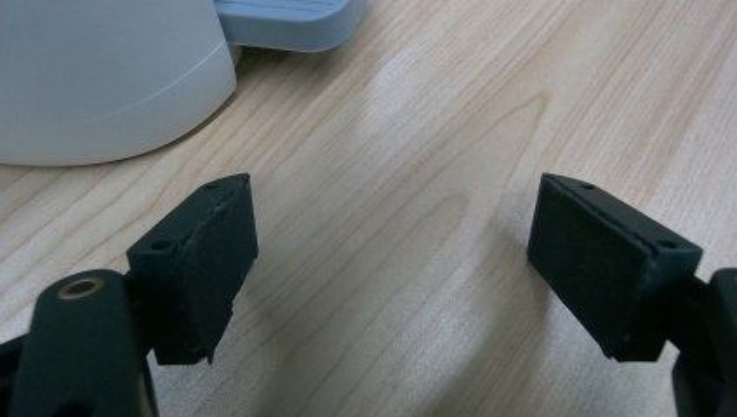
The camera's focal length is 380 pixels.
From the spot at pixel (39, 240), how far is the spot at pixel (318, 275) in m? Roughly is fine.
0.08 metres.
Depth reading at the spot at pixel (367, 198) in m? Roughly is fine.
0.11 metres.
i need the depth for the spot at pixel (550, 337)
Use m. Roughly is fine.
0.10 metres.
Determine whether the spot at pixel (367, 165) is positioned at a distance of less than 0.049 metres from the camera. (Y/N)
N.
